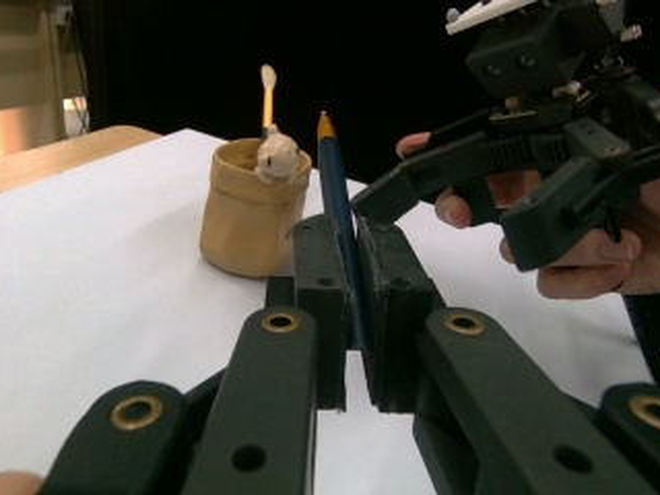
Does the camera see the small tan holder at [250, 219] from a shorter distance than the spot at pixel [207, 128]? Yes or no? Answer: Yes.
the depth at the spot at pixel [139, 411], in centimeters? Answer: Approximately 5.9 centimeters.
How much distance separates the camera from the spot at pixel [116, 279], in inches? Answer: Approximately 11.3 inches.
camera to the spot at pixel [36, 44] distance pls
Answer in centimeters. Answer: Approximately 148.8 centimeters.
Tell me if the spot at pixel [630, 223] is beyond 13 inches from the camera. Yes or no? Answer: No.
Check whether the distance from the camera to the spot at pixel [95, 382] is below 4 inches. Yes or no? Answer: No.
